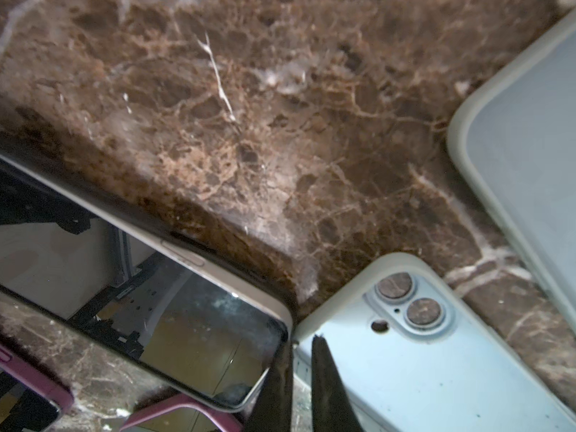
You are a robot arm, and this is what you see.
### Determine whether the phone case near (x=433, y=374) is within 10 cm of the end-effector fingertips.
Yep.

